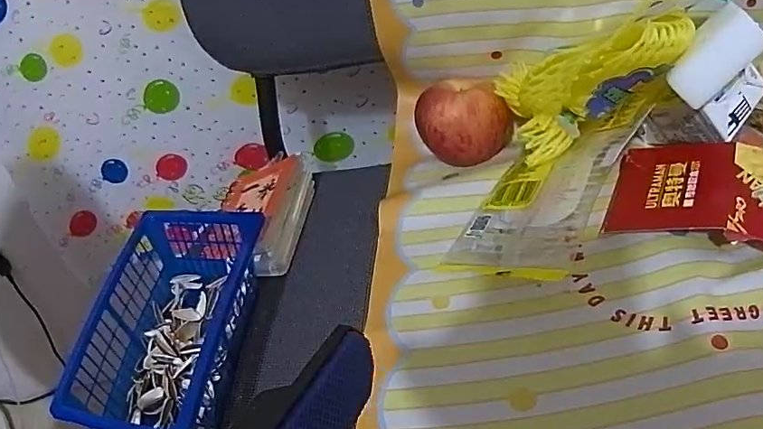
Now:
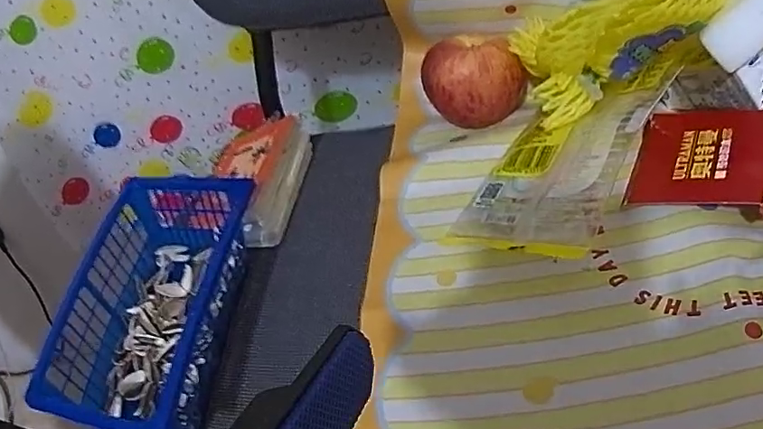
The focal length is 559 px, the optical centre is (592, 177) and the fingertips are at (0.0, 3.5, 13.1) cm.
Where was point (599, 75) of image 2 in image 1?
[577, 115]
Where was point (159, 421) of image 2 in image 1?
out of view
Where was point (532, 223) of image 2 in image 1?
[517, 251]
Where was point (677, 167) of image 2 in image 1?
[650, 197]
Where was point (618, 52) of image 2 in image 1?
[592, 94]
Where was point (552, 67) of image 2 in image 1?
[534, 108]
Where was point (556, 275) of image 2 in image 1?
[539, 297]
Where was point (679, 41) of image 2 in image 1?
[648, 82]
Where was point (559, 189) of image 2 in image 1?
[540, 220]
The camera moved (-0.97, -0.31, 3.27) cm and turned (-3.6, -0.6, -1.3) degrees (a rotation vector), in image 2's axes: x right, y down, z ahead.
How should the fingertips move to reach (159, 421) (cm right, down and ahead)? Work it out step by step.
Same point in image 1: out of view, so can't triangulate
Estimated depth ≈ 16.9 cm
Right of the camera ≈ -18.7 cm
Down from the camera ≈ 10.5 cm
From the fingertips = (right, down, depth) - fingertips = (-18.7, 10.5, 16.9) - (0.0, 3.5, 13.1) = (-18.7, 7.0, 3.8) cm
Between the fingers? no
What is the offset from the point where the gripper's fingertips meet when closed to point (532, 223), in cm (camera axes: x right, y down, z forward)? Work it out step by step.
Same point in image 1: (517, 251)
Lens distortion: small
With the camera's turn undone = (517, 251) rotated by (3.6, 0.6, 1.3) degrees = (522, 214)
Parallax in x = 522 - 532 = -10 px
Pixels from centre = 522 - 592 = -70 px
Depth = (focal length × move right - pixels from centre × move ahead) / parallax = (559 × (-0.97) - (-70) × 3.27) / (-10) = (-542.23 - (-228.9)) / (-10) = -313.33 / (-10) = 31.3 cm
Right of the camera = (x - centre x) × depth / focal length = (532 - 592) × 31.3 / 559 = -3.4 cm
Down from the camera = (y - centre y) × depth / focal length = (223 - 177) × 31.3 / 559 = 2.6 cm
From the fingertips = (right, down, depth) - fingertips = (-3.4, 2.6, 31.3) - (0.0, 3.5, 13.1) = (-3.4, -0.9, 18.2) cm
Between the fingers? no
